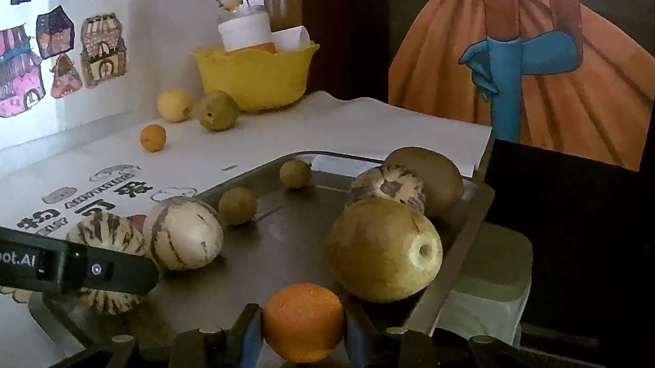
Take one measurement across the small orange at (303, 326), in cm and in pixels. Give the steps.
True span ≈ 2.9 cm
Endpoints: (303, 282), (303, 363)
Apparent span = 363 − 282 = 81 px
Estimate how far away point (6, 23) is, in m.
0.338
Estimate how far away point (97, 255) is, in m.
0.145
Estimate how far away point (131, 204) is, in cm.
33.2
